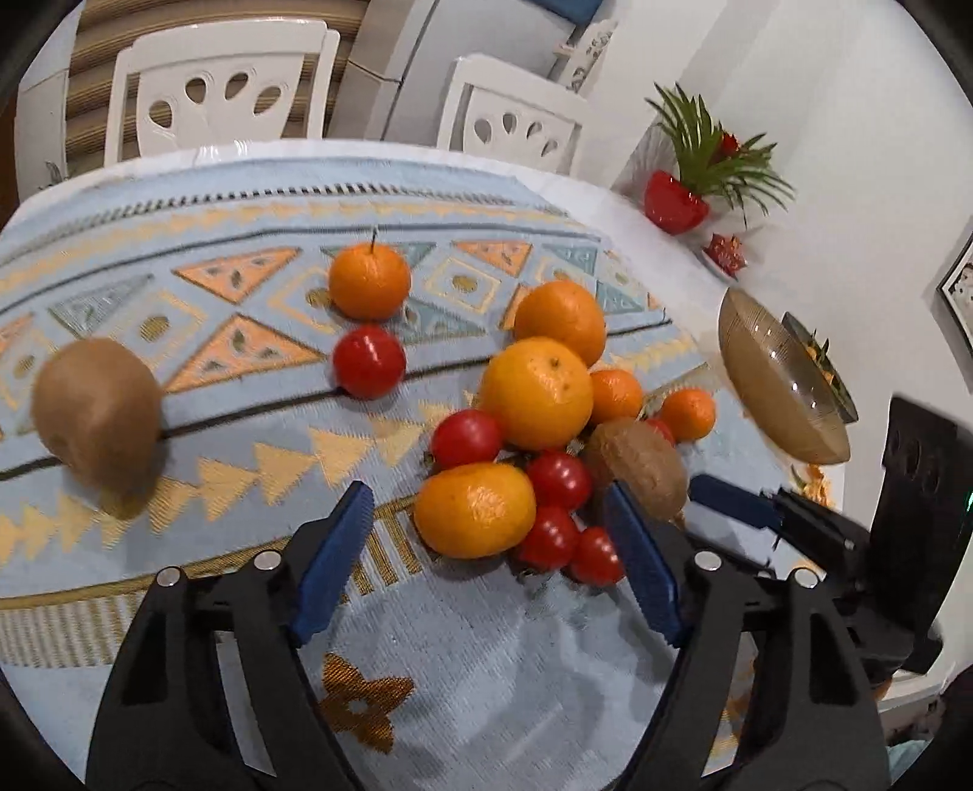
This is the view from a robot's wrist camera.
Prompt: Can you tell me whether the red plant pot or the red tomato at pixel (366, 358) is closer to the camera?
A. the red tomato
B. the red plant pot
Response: A.

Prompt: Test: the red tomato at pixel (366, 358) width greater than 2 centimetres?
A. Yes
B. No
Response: A.

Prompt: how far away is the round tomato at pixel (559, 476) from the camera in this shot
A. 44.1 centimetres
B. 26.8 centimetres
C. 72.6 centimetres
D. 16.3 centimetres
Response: D.

